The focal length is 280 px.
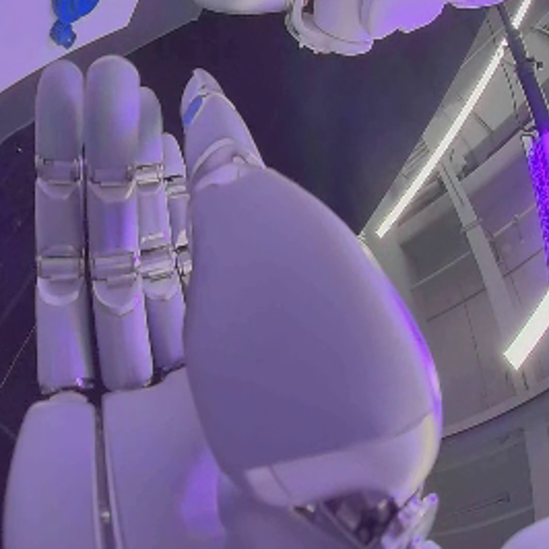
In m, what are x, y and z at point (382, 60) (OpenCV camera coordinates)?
(0.531, -0.764, 1.082)

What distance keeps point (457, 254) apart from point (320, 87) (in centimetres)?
236.3

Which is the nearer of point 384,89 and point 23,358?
point 23,358

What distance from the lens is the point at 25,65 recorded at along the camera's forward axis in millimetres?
163

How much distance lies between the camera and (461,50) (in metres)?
1.093

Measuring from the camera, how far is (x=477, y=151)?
8.725 feet

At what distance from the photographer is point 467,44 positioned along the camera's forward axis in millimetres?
1068

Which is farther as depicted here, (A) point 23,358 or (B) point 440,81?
(B) point 440,81

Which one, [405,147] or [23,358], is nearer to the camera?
[23,358]

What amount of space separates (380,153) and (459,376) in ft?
6.859

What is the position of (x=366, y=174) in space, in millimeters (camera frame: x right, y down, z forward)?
(473, -389, 1338)

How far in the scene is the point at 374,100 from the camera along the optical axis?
116.5cm

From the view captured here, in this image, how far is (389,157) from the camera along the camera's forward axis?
1313 mm

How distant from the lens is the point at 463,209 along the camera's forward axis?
2.338 meters

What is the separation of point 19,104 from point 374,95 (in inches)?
52.62

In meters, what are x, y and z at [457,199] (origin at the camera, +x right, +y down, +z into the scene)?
(1.818, -0.500, 2.408)

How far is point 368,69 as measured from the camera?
1.093m

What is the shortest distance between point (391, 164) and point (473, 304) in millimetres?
2006

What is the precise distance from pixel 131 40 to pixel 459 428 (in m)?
2.031

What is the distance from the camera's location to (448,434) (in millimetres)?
1460

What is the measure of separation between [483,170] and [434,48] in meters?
2.150
